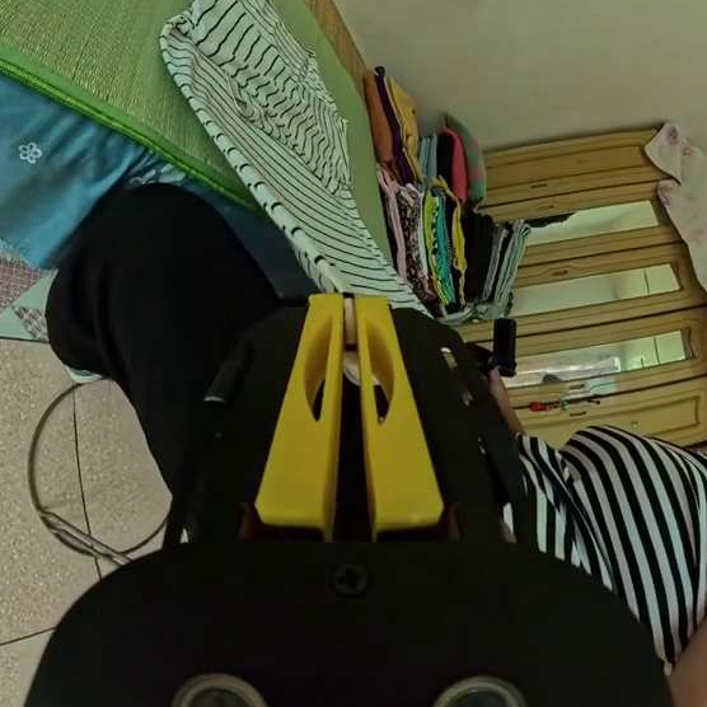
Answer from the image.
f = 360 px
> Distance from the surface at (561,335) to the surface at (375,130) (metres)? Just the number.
2.15
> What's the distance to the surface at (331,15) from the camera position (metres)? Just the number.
1.22
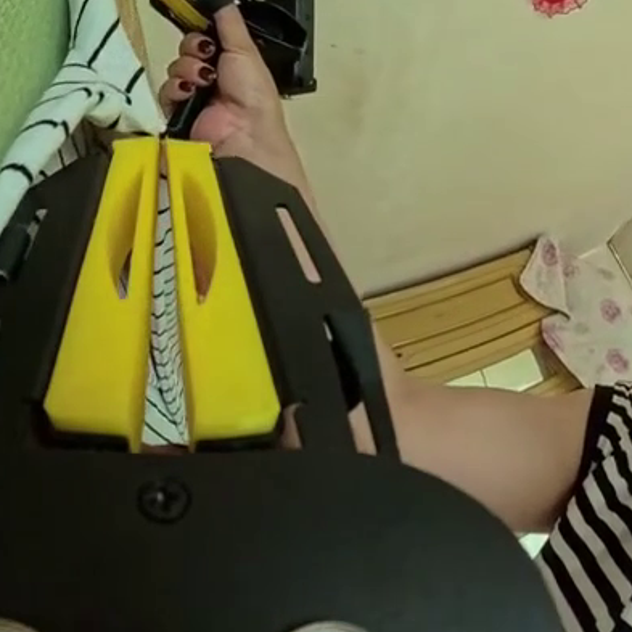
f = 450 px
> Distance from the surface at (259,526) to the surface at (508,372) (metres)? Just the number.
3.39
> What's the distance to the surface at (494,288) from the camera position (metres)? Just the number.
3.31
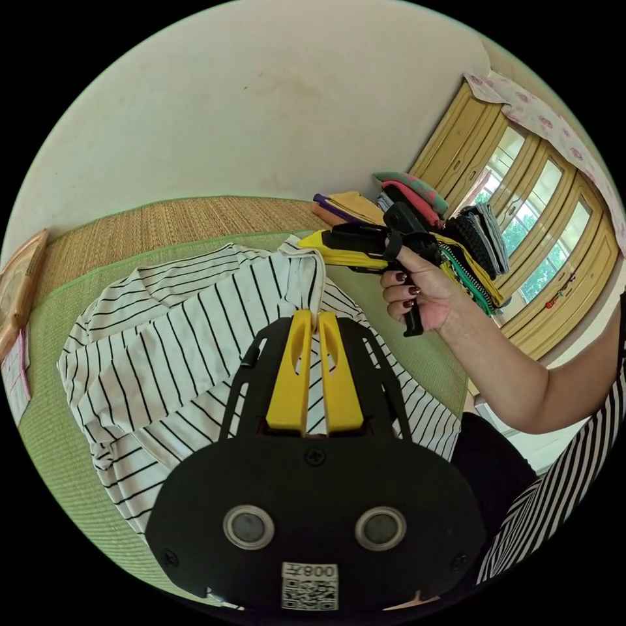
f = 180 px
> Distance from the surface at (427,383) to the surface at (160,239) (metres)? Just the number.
0.97
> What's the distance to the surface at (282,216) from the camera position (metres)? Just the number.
0.84
